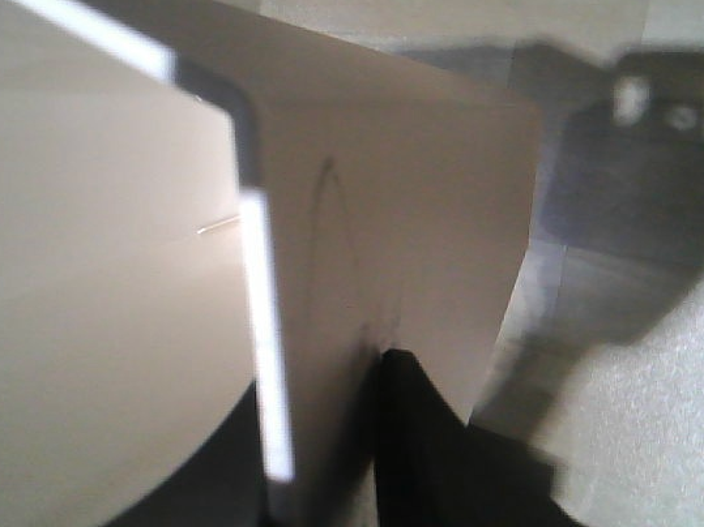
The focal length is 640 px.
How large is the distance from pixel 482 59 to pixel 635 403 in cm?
38.9

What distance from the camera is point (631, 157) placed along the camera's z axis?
61.6 cm

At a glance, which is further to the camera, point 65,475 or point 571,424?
point 571,424

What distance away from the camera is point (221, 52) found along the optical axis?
84mm

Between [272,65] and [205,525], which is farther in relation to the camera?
[272,65]

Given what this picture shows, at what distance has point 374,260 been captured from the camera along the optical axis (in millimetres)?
105

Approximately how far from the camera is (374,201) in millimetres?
102

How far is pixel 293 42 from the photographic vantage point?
12.1cm

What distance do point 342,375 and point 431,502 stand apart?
0.096ft

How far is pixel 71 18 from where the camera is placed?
0.074 metres

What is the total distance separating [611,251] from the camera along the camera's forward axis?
24.93 inches

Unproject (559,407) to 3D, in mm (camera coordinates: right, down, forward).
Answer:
(210, 145, 670)

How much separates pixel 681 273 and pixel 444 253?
544 millimetres

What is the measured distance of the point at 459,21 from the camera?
706 mm

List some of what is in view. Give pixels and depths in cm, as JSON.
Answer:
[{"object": "trash bin", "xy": [404, 204], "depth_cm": 11.5}]

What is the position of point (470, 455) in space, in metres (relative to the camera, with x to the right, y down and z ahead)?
(0.015, 0.024, 0.084)

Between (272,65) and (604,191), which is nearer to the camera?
(272,65)

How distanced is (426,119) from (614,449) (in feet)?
2.017
